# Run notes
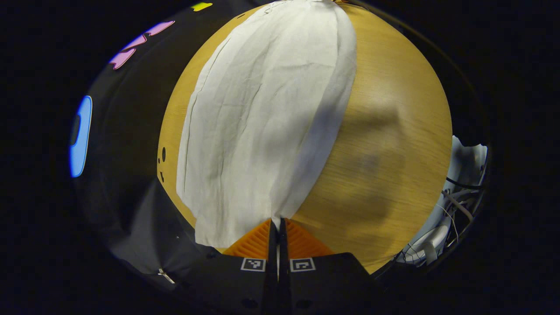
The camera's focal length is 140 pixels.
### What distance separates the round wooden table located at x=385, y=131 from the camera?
The range from the camera to the round wooden table located at x=385, y=131 is 9.5 centimeters.

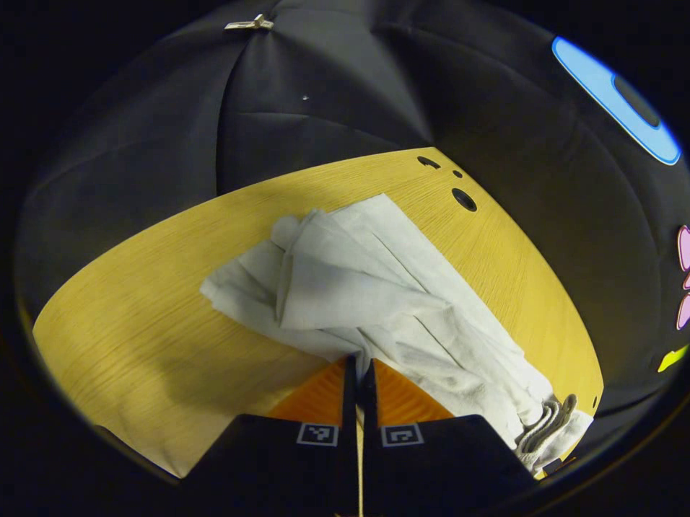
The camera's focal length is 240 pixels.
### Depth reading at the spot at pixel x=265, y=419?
The spot at pixel x=265, y=419 sits 6.1 centimeters from the camera.

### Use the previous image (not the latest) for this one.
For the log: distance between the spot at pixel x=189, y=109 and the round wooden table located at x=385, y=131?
The direct distance between the spot at pixel x=189, y=109 and the round wooden table located at x=385, y=131 works out to 34.9 centimeters.

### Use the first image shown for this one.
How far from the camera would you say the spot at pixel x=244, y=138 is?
As far as I can tell, the spot at pixel x=244, y=138 is 16.5 centimeters from the camera.

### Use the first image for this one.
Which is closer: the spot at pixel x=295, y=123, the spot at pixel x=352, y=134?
Of the spot at pixel x=295, y=123 and the spot at pixel x=352, y=134, the camera is closer to the spot at pixel x=352, y=134.

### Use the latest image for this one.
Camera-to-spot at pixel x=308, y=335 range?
The spot at pixel x=308, y=335 has a depth from the camera of 13.5 centimeters.

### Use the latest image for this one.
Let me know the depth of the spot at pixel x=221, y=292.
Relative to the camera, the spot at pixel x=221, y=292 sits at a depth of 13.5 centimeters.

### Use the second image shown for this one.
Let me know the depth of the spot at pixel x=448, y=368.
As far as I can tell, the spot at pixel x=448, y=368 is 14.0 centimeters from the camera.

